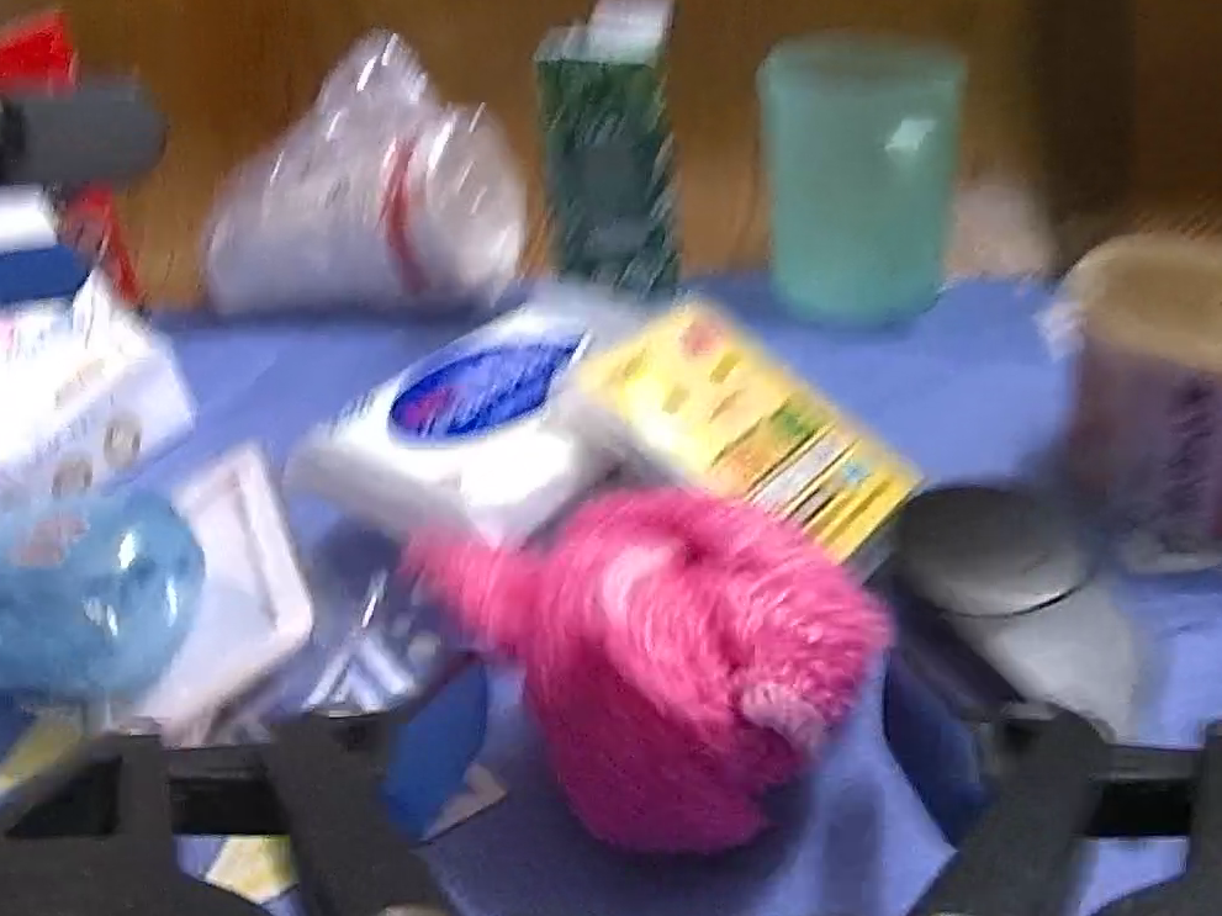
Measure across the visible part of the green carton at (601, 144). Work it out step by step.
Actual span ~ 4.8 cm
Endpoints: (542, 146), (672, 143)
Span in pixels = sqrt((672 - 542)**2 + (146 - 143)**2) = 130 px
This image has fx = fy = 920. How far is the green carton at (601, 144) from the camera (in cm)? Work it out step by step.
Depth = focal length * actual span / span in pixels = 920 * 4.8 / 130 = 34.0 cm
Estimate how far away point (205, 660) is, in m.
0.185
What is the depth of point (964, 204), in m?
0.413
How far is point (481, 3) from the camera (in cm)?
42.2
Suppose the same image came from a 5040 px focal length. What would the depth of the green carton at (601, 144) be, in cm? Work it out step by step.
Depth = focal length * actual span / span in pixels = 5040 * 4.8 / 130 = 186.1 cm
